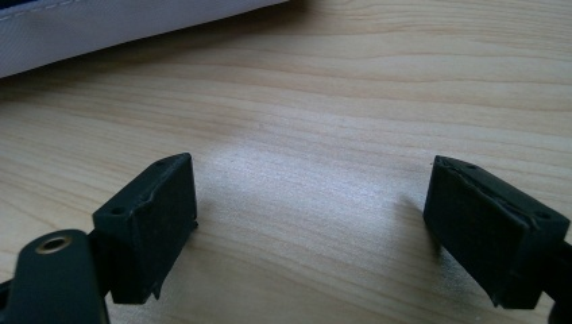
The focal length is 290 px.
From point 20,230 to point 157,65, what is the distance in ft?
0.27

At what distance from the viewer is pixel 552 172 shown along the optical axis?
10.8 cm

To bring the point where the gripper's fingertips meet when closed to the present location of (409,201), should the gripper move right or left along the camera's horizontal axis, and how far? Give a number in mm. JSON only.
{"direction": "right", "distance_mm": 35}

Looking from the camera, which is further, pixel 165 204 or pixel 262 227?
pixel 262 227

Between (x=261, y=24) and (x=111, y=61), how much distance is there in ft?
0.24

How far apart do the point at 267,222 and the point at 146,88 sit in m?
0.08

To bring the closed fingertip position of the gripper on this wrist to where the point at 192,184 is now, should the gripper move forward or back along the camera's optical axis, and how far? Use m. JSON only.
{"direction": "back", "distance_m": 0.025}

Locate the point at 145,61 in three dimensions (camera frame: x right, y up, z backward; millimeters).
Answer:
(-64, 46, -134)

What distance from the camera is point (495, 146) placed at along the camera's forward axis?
113mm

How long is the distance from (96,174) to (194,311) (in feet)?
0.20

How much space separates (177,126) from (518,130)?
5.39 inches

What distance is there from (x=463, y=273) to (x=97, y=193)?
126mm

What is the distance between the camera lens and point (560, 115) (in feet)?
0.40

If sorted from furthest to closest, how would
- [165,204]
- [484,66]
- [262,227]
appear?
[484,66] → [262,227] → [165,204]

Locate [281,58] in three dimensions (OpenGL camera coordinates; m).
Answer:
(-0.002, 0.047, -0.134)

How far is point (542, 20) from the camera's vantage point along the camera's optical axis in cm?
14.7

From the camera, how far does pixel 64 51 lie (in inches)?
4.55

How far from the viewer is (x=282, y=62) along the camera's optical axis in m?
0.13

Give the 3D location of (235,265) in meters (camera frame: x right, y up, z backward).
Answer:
(-0.016, -0.033, -0.093)

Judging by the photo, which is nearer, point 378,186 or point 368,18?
point 378,186

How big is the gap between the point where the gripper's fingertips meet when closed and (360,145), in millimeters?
24

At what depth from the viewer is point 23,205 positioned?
10.2cm

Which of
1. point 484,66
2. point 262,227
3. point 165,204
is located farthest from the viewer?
point 484,66

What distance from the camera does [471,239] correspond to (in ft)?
0.23

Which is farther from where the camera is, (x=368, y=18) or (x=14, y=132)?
(x=368, y=18)

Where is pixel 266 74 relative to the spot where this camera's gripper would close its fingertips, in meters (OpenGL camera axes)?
(-0.017, 0.045, -0.017)

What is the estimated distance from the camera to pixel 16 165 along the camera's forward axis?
4.31 inches
